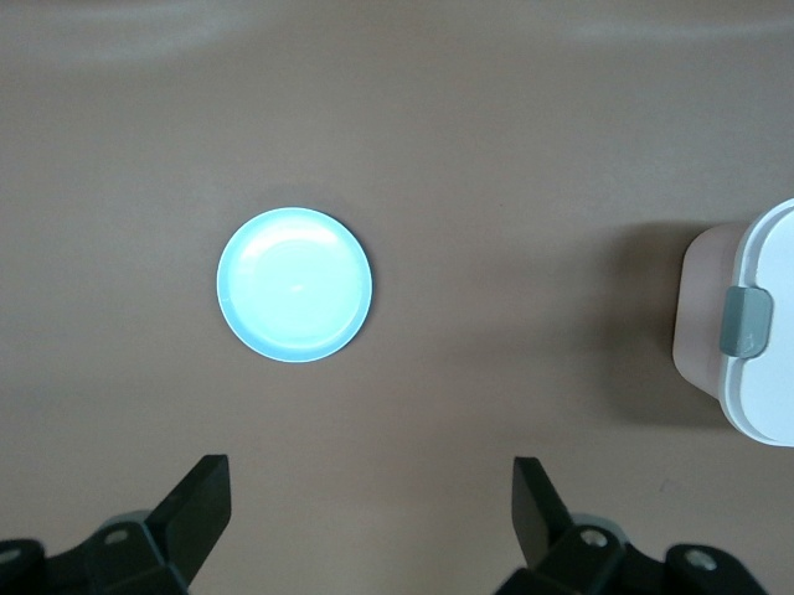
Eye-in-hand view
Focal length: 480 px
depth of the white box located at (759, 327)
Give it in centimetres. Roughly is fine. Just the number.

44

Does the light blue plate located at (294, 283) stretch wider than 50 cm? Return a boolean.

false

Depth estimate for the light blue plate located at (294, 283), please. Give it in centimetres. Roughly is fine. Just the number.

59

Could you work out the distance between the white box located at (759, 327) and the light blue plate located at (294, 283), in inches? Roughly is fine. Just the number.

19

